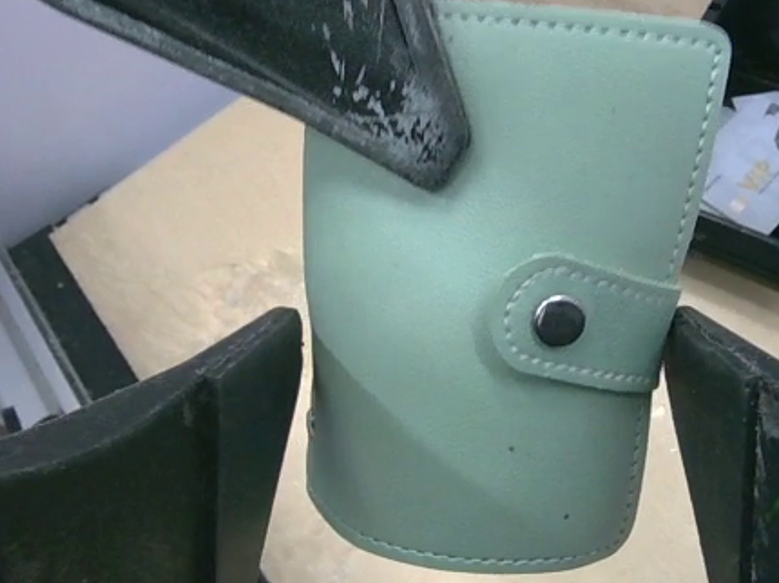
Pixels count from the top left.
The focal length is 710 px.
Measured across, the wallet comes to 68mm.
The longest side of the wallet is approximately 102mm.
